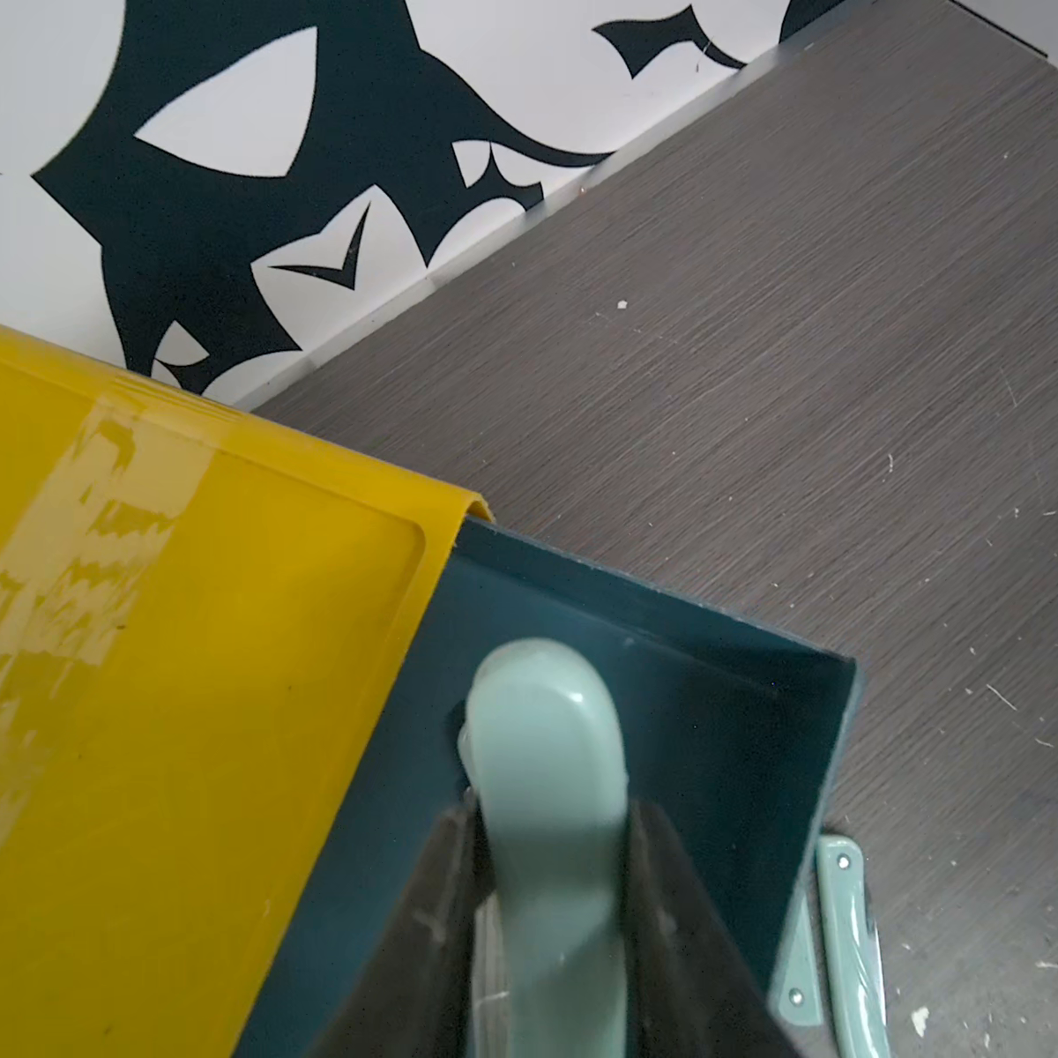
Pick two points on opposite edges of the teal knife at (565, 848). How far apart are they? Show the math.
True size: about 2.0 cm
Opposite edges: (490, 860), (624, 840)
Apparent size = sqrt((624 - 490)^2 + (860 - 840)^2) = 135 px
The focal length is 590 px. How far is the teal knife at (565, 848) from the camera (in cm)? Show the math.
Distance from the camera = focal length * true size / apparent size = 590 * 2.0 / 135 = 8.7 cm
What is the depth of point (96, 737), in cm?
14.5
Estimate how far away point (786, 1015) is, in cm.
28.1
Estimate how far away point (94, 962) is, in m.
0.128
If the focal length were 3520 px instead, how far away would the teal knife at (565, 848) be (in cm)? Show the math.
Distance from the camera = focal length * true size / apparent size = 3520 * 2.0 / 135 = 52.1 cm
